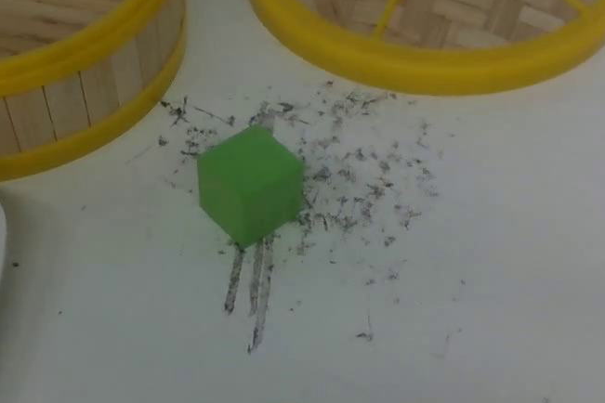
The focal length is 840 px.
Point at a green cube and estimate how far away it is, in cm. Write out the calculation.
Position in the image: (251, 173)
Endpoints: (205, 212), (296, 156)
Span in pixels = sqrt((296 - 205)**2 + (212 - 156)**2) = 107 px
Actual span ~ 5.0 cm
Distance = focal length * actual span / span in pixels = 840 * 5.0 / 107 = 39.3 cm
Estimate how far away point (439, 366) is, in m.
0.34
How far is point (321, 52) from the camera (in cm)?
44.8
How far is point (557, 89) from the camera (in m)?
0.44
